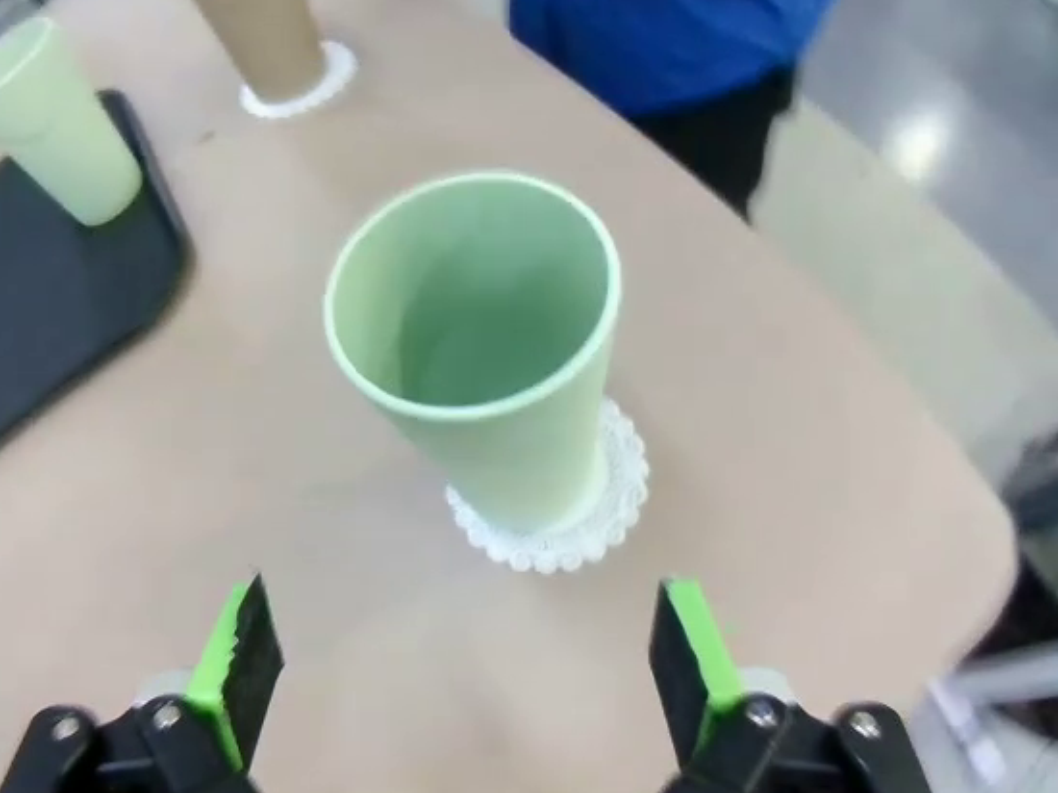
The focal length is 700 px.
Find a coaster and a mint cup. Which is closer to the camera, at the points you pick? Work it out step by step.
Coaster: at (583, 541), depth ≈ 31.8 cm
Mint cup: at (472, 299), depth ≈ 26.4 cm
Comparison: 26.4 < 31.8
Answer: mint cup
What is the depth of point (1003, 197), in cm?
132.2
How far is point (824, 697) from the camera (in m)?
0.265
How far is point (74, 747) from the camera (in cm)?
8.4
